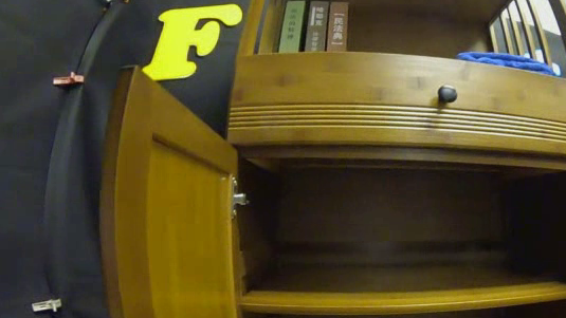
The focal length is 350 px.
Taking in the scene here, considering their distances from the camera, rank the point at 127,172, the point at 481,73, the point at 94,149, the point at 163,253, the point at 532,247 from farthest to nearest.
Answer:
the point at 94,149 > the point at 532,247 > the point at 481,73 > the point at 163,253 > the point at 127,172

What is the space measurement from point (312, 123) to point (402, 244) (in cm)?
45.1

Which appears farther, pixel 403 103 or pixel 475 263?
pixel 475 263

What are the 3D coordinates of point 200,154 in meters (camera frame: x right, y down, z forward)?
(-0.077, -0.007, 0.310)

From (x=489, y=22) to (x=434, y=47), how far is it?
0.691 ft

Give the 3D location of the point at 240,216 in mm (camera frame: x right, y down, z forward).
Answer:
(-60, 86, 458)

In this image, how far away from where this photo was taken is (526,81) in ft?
1.357

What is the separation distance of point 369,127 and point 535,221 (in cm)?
46.1

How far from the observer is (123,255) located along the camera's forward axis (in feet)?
0.572

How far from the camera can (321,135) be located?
435mm

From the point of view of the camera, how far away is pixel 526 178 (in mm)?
607

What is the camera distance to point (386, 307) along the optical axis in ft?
1.228

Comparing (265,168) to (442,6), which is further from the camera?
(442,6)

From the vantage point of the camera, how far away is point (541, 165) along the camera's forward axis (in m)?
0.390

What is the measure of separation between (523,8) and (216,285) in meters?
0.973

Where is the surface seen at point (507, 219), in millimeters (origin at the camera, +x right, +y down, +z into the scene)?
(536, 149, 673)

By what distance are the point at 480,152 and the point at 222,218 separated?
351mm

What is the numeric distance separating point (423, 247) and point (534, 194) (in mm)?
295

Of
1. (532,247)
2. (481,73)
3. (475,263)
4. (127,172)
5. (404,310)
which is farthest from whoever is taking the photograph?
(475,263)

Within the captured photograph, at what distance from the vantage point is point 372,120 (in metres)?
0.431

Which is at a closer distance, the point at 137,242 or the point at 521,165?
the point at 137,242

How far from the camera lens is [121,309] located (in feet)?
0.529

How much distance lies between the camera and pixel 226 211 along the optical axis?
401 mm
